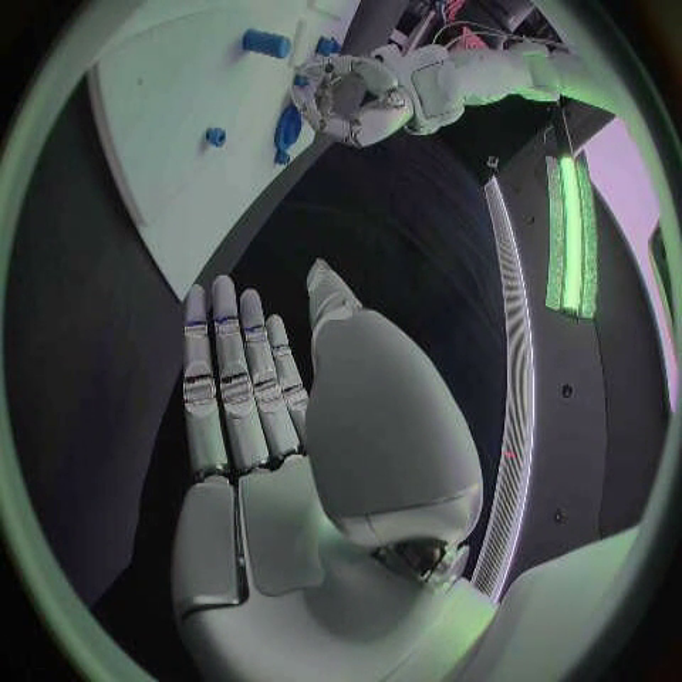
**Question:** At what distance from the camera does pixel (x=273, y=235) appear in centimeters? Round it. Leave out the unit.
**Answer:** 37

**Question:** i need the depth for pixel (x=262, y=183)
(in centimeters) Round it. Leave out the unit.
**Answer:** 26

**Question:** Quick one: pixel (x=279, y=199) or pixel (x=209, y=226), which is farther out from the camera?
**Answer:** pixel (x=279, y=199)

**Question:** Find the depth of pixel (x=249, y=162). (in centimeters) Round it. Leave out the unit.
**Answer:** 19

